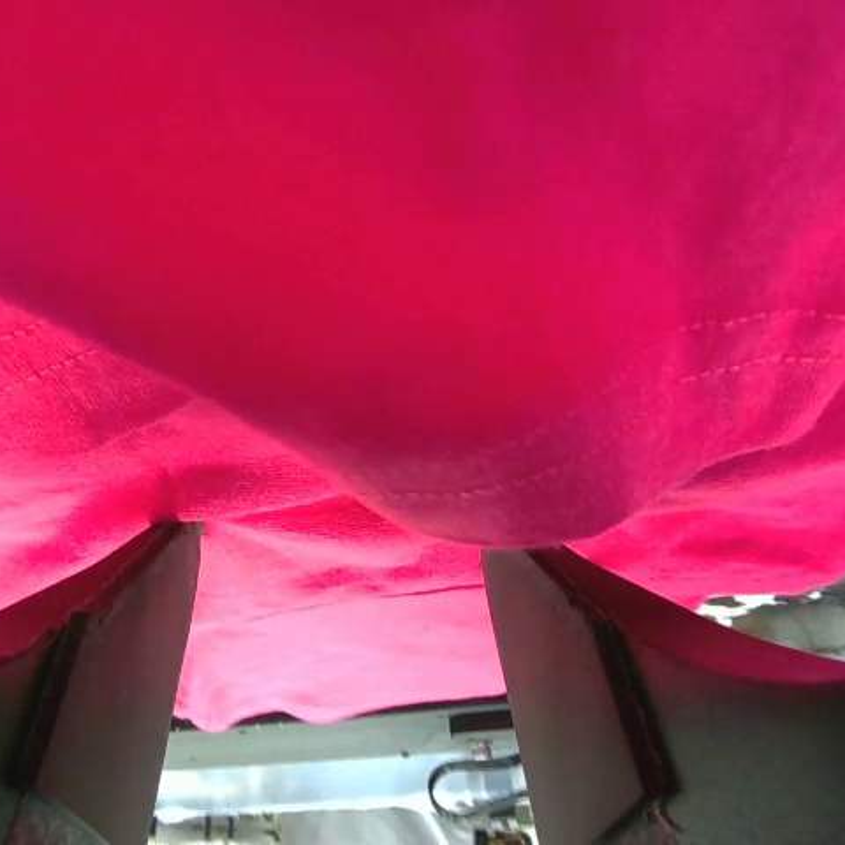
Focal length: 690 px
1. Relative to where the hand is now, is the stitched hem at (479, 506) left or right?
Right
